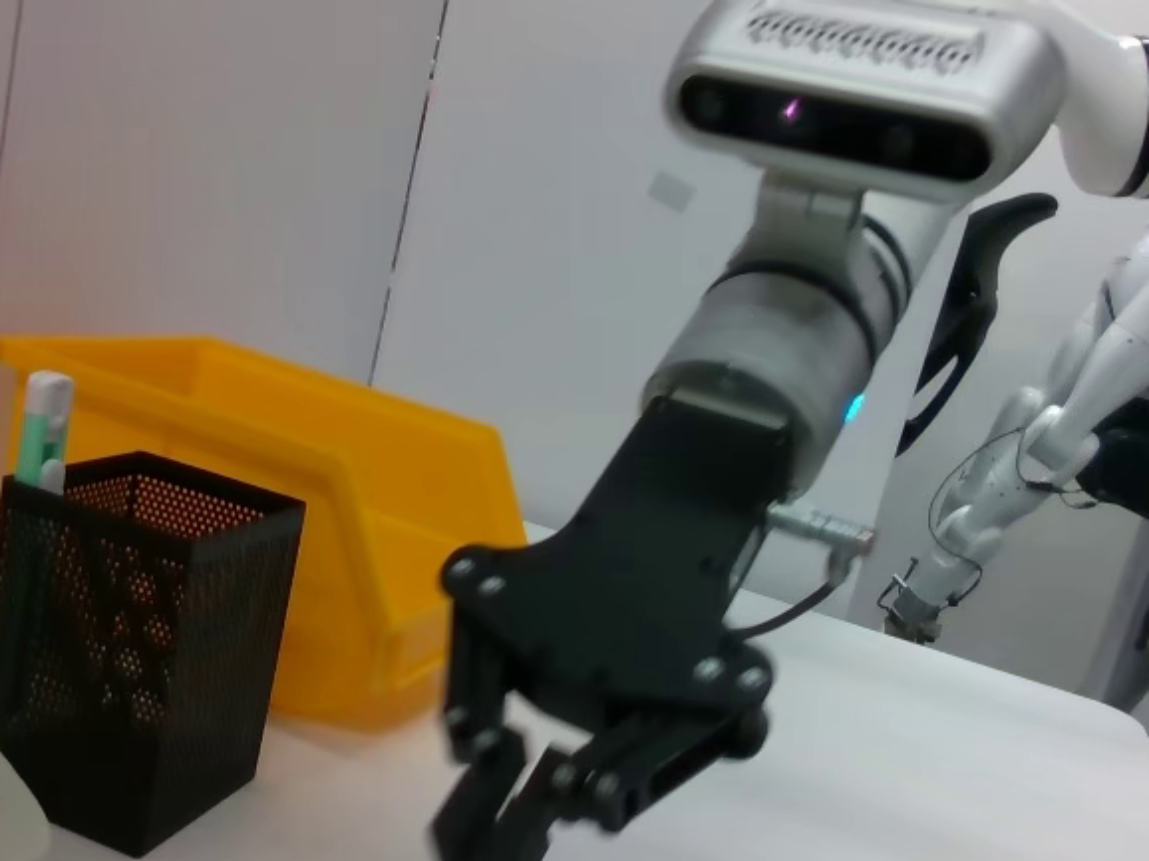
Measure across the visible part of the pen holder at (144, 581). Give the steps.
Actual size ≈ 13.4 cm
Edge pixels: (92, 838), (161, 459)
Size in the image = √((161 − 92)² + (838 − 459)²) = 385 px
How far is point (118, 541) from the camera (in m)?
0.372
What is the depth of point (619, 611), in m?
0.312
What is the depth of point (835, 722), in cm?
64.8
